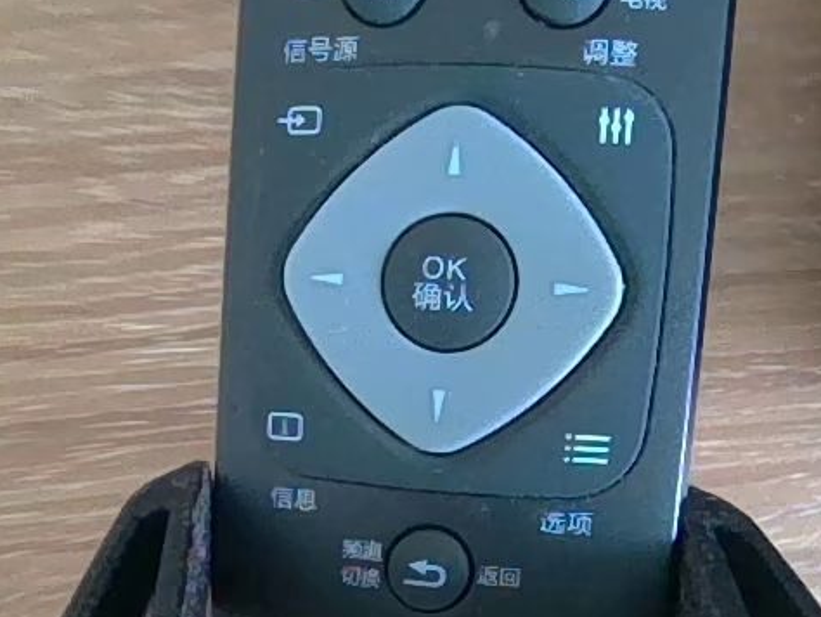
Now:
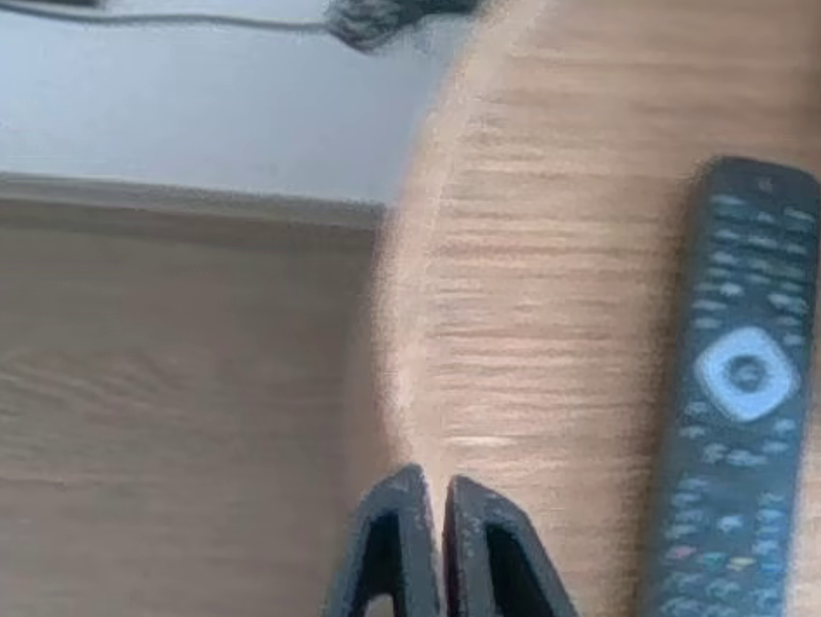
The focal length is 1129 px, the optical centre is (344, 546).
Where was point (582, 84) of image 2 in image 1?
out of view
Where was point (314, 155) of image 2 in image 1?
out of view
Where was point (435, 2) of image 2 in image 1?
out of view
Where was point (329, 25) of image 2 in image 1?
out of view
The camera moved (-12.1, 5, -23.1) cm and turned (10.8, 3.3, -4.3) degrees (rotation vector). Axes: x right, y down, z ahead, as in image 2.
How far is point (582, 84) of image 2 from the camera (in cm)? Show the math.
Same point in image 1: out of view, so can't triangulate
Estimated depth ≈ 43.0 cm
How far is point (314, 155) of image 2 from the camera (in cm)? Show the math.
Same point in image 1: out of view, so can't triangulate
Estimated depth ≈ 95.6 cm
